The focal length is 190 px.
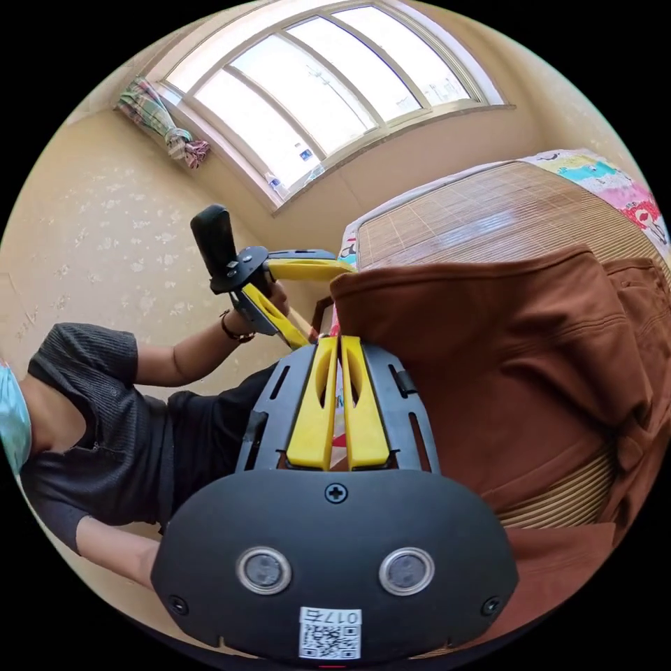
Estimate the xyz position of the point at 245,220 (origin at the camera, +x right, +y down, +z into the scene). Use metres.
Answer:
(-0.786, -1.084, 1.406)

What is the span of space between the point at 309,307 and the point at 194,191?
153.7 centimetres

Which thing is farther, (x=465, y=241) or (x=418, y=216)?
(x=418, y=216)

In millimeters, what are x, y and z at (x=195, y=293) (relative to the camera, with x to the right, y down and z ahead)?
(-833, -304, 963)

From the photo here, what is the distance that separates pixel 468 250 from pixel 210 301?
128.6 centimetres

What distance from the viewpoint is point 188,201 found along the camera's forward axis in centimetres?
97.8

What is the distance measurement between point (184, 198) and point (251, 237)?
2.245ft

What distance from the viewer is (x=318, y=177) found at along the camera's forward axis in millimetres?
1101

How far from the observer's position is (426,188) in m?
0.69

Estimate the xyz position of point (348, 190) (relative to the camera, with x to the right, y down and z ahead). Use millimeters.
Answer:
(96, -1124, 1169)

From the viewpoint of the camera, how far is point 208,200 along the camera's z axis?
114.2cm

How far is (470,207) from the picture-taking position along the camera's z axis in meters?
0.46

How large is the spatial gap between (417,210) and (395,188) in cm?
75.8

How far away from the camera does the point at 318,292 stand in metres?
2.03

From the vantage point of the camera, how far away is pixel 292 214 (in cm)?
135.8

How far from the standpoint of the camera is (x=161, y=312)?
2.475 feet

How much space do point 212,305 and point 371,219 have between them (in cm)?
103.1

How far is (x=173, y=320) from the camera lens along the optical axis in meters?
0.82

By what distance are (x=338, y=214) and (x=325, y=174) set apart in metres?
0.33
